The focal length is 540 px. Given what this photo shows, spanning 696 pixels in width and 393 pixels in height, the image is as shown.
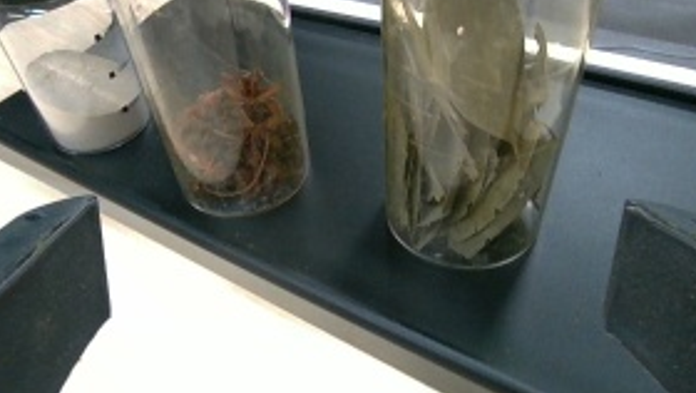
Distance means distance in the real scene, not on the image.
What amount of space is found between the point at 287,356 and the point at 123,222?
0.11 m

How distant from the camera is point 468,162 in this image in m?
0.18

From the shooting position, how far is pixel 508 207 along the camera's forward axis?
20.0 centimetres

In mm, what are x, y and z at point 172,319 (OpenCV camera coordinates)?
(-72, 51, 218)

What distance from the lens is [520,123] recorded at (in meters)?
0.17

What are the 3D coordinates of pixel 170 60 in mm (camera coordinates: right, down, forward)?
(-64, -49, 188)

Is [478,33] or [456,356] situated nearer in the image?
[478,33]

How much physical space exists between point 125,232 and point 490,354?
0.563ft

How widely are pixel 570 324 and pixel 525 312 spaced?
0.01m

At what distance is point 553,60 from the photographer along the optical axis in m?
0.16

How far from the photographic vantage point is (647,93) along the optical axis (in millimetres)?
295

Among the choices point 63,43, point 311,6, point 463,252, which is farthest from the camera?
point 311,6

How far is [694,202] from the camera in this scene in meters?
0.24

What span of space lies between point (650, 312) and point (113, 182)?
244 mm

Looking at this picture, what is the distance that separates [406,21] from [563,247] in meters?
0.12

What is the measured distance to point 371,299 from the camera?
0.21 meters

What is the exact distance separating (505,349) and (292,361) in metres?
0.08

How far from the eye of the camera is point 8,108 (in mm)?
317

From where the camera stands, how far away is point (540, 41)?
0.15 metres

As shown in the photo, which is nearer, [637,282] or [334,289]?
[637,282]

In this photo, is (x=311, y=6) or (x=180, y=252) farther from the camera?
(x=311, y=6)

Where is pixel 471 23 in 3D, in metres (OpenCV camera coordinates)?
(0.033, -0.047, 0.149)

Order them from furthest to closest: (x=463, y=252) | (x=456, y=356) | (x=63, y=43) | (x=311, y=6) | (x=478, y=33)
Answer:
1. (x=311, y=6)
2. (x=63, y=43)
3. (x=463, y=252)
4. (x=456, y=356)
5. (x=478, y=33)
